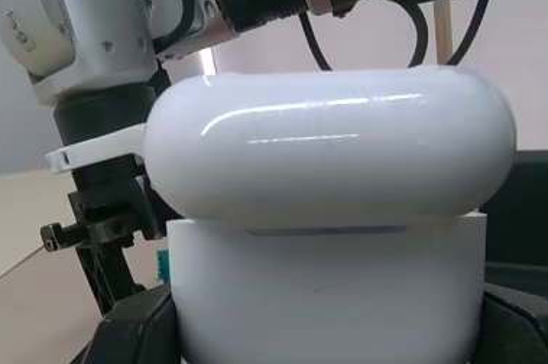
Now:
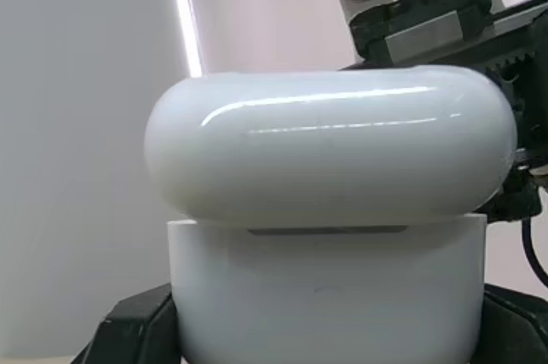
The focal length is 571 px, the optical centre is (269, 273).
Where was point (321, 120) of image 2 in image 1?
moved
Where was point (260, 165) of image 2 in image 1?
moved
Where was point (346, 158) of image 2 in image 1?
moved
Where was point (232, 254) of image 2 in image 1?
moved
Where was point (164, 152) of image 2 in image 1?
moved
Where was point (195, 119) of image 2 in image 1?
moved
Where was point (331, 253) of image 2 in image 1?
moved
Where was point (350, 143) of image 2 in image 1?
moved
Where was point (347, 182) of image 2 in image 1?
moved
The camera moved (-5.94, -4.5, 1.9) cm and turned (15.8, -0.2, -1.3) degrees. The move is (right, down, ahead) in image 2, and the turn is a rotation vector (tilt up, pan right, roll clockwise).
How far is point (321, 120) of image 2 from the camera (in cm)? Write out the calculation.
Match in image 1: it moved, so can't triangulate
Depth by eye ≈ 7.0 cm
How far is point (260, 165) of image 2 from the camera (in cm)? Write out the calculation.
Match in image 1: it moved, so can't triangulate
Depth by eye ≈ 7.2 cm
